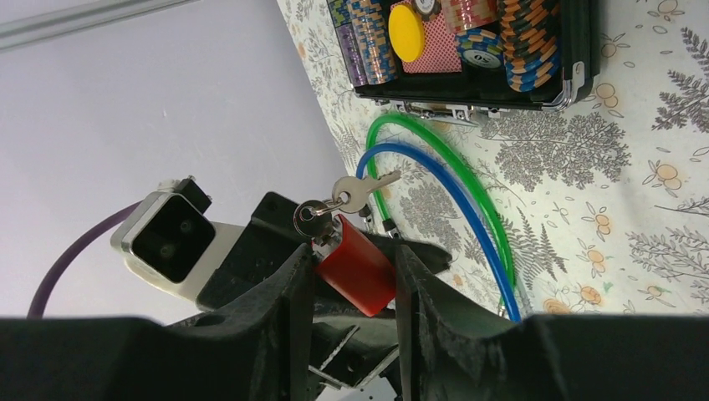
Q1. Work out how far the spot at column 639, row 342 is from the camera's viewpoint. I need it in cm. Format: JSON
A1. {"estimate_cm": 3.2}

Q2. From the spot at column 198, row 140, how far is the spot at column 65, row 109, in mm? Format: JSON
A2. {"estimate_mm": 225}

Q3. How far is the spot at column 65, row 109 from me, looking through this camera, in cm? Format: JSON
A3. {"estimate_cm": 64.3}

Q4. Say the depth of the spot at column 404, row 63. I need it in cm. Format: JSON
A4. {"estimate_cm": 35.9}

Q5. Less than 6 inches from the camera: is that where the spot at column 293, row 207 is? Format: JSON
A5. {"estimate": false}

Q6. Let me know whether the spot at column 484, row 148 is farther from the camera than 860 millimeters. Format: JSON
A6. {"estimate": false}

